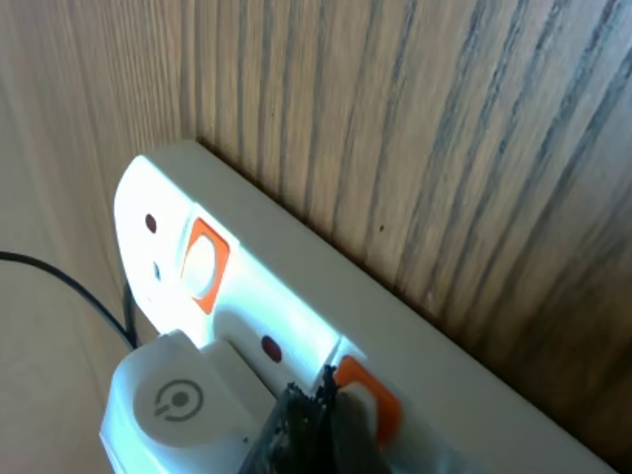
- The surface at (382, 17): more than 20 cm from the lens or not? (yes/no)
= No.
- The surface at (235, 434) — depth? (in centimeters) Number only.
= 9.9
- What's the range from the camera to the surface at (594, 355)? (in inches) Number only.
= 3.1
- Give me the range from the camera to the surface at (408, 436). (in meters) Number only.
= 0.088
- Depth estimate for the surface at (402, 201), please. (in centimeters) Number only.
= 9.9
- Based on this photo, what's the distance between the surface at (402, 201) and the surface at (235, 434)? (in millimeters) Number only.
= 56
